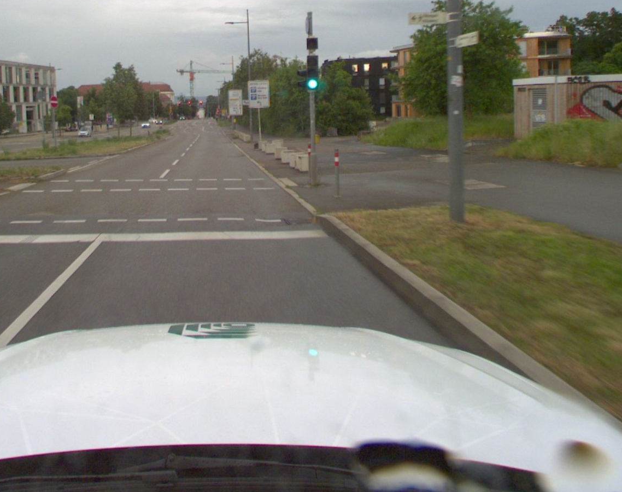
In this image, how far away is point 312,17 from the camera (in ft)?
39.8

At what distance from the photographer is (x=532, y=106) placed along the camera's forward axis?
23.0m

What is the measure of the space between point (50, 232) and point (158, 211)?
7.32ft

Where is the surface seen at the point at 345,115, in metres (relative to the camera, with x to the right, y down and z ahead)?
(2.80, -10.95, 45.76)

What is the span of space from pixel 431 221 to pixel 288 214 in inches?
99.8

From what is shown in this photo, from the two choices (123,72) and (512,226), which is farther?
(123,72)

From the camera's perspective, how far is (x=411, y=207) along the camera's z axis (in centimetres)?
946

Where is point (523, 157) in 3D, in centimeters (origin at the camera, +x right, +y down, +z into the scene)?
(657, -289, 1834)

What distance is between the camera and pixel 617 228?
762 centimetres

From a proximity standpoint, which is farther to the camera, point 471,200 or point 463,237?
point 471,200

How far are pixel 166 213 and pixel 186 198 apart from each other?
1749 millimetres

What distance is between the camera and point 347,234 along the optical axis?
7135 millimetres

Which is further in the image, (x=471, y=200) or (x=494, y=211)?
(x=471, y=200)

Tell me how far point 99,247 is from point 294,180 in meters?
8.37

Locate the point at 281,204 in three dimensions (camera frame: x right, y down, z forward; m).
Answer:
(-0.61, -0.79, 10.45)

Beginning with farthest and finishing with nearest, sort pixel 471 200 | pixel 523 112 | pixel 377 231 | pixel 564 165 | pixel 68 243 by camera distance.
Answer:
pixel 523 112 > pixel 564 165 > pixel 471 200 > pixel 377 231 > pixel 68 243

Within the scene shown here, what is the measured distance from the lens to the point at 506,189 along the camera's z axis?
11257 millimetres

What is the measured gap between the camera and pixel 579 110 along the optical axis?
2091 cm

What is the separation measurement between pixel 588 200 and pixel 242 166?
41.1ft

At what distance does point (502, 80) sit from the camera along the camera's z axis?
25.7 meters

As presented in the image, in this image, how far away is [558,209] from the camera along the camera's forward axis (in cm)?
906

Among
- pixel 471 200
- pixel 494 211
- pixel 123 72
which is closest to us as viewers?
pixel 494 211

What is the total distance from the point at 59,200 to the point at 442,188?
312 inches
